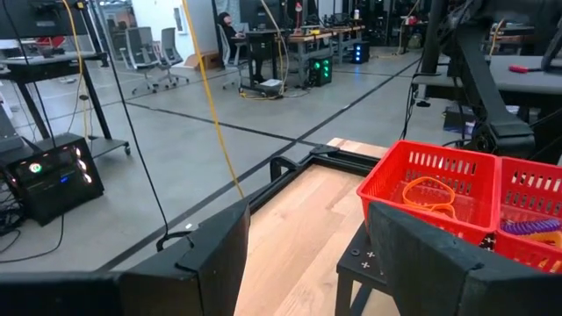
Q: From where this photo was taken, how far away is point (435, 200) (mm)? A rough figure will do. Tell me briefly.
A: Roughly 336 mm.
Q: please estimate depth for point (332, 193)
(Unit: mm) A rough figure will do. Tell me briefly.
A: Roughly 606 mm from the viewpoint.
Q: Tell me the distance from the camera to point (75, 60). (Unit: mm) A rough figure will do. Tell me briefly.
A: The depth is 2300 mm.
